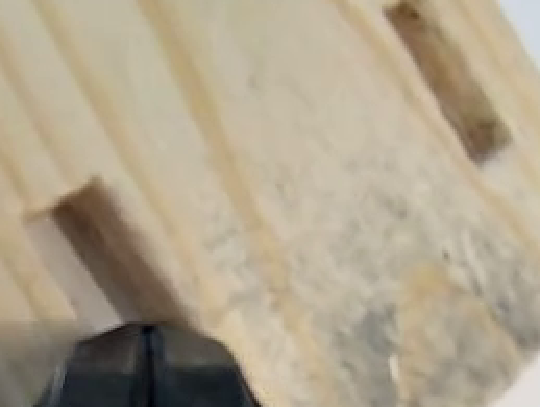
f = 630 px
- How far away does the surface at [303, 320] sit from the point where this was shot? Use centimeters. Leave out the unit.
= 11.3
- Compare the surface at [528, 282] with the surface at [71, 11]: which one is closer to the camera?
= surface at [71, 11]
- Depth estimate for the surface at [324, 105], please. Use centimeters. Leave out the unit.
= 13.0
